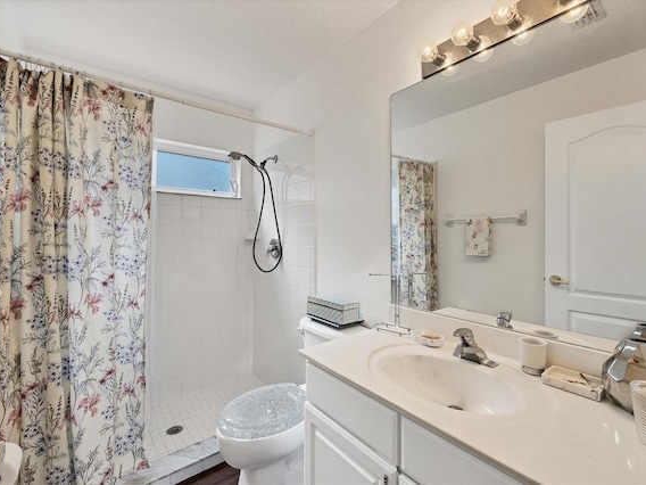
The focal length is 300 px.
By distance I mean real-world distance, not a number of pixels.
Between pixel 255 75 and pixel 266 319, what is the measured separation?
186 cm

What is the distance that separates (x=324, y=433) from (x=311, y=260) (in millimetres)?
1159

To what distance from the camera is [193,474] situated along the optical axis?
1.67m

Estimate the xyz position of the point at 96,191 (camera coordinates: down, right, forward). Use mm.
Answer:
(-232, -1034, 1420)

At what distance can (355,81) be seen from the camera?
166 centimetres

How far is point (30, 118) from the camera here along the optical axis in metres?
1.31

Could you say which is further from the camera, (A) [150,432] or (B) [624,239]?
(A) [150,432]

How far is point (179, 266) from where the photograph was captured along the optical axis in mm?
2419

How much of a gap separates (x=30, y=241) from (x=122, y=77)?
145cm

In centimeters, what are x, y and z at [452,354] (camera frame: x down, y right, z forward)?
(40, 47, 107)

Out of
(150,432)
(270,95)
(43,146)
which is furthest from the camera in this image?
(270,95)

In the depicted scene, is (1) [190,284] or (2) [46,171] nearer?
(2) [46,171]

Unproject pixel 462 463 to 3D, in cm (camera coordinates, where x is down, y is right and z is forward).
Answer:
(47, 30, 64)

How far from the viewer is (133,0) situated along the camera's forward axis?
1.46m

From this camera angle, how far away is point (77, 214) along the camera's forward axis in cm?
136

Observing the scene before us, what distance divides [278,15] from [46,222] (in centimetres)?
144

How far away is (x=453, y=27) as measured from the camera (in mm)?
1202

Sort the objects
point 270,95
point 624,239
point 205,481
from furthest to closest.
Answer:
point 270,95, point 205,481, point 624,239

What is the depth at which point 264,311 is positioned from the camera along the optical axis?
2582mm

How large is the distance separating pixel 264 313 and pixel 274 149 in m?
1.35

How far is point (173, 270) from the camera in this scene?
2.40 m

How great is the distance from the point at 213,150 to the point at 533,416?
257 cm
